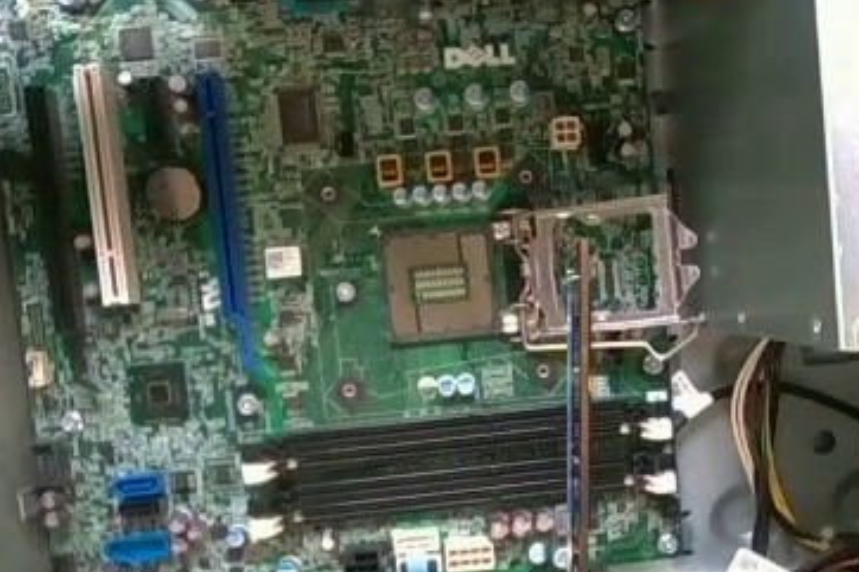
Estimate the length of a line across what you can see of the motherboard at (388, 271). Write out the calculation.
Physical size ≈ 24.8 cm
Edge pixels: (20, 304), (687, 245)
Size in pixels = √((687 - 20)² + (304 - 245)²) = 670 px
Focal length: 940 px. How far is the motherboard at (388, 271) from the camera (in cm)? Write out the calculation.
Depth = focal length × physical size / size in pixels = 940 × 24.8 / 670 = 34.8 cm
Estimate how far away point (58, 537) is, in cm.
35.6
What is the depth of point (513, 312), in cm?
36.1
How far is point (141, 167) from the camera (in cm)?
34.6
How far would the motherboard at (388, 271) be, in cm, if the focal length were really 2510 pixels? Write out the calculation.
Depth = focal length × physical size / size in pixels = 2510 × 24.8 / 670 = 92.9 cm
